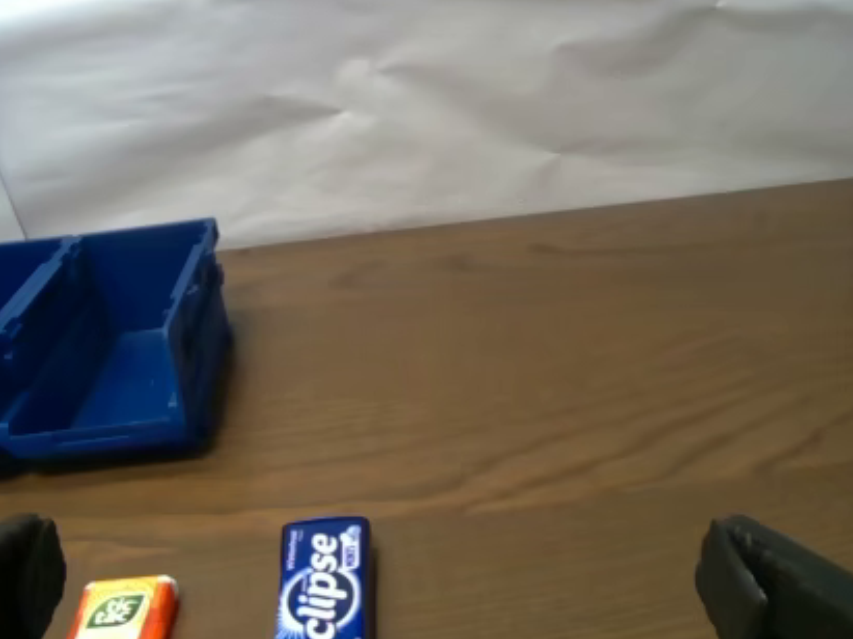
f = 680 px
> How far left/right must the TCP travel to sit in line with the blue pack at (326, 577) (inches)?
left by 1.1
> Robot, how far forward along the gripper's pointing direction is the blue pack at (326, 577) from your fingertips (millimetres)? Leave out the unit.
113
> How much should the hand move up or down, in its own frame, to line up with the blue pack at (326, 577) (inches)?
down by 5.9
